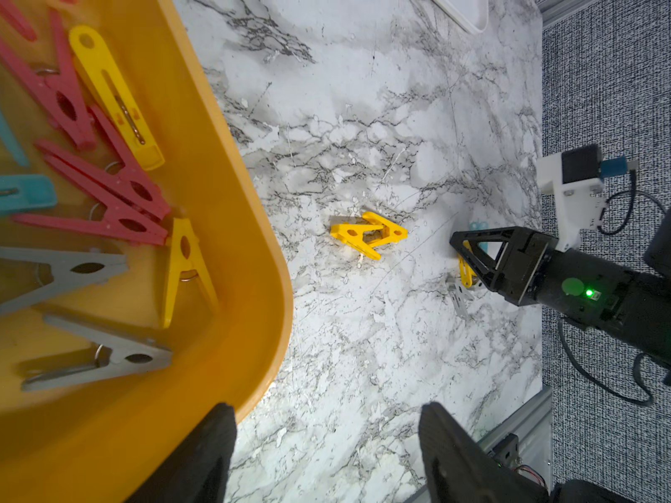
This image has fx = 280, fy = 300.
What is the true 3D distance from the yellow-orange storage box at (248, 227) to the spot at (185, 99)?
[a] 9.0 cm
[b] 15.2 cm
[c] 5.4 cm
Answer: [c]
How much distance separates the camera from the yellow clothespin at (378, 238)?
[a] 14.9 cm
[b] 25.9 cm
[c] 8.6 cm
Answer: [b]
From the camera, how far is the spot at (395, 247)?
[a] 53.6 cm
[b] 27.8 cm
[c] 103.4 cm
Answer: [b]
